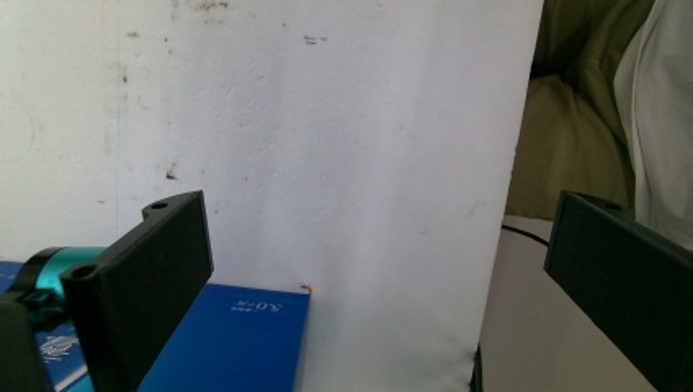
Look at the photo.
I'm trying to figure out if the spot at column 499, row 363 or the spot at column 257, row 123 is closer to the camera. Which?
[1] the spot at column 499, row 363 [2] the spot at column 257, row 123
2
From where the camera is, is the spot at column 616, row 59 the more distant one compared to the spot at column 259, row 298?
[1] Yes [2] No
1
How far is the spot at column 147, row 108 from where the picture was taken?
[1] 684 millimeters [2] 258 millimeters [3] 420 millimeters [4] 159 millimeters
2
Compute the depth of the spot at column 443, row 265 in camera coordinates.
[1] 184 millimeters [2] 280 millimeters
2
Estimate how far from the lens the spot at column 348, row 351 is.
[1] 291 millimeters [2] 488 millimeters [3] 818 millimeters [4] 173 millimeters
1
